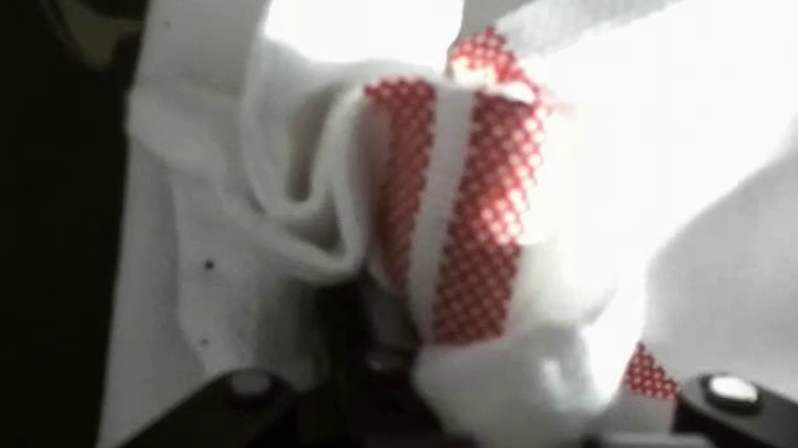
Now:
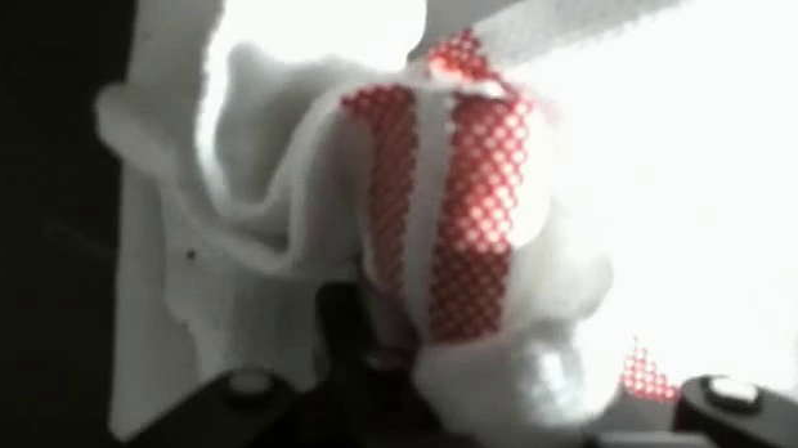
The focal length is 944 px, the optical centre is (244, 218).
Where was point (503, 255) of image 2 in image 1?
moved
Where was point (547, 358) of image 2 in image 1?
moved
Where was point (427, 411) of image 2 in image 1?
on the gripper
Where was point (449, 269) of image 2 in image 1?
moved
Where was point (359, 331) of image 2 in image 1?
on the gripper
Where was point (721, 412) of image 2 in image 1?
on the gripper
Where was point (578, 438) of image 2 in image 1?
on the gripper
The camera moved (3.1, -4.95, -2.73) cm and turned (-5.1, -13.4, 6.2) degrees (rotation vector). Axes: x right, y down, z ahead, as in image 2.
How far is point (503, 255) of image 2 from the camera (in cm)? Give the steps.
Same point in image 1: it moved, so can't triangulate
Depth ≈ 12.3 cm
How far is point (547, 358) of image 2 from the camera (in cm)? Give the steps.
Same point in image 1: it moved, so can't triangulate
Depth ≈ 11.5 cm
